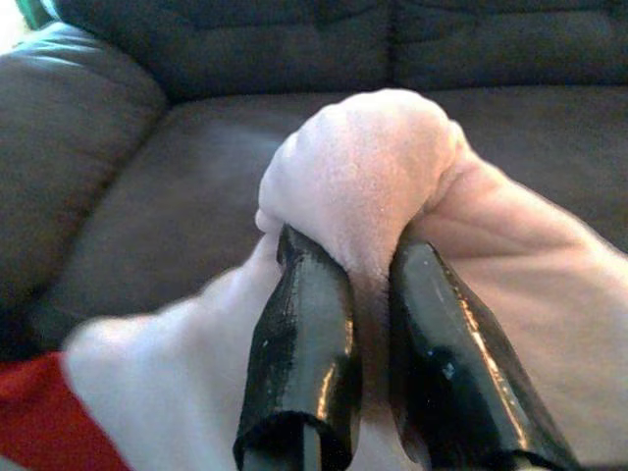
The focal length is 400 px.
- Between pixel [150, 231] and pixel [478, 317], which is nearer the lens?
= pixel [478, 317]
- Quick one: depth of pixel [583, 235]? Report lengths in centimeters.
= 10.0
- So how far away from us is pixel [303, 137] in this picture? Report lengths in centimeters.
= 8.5
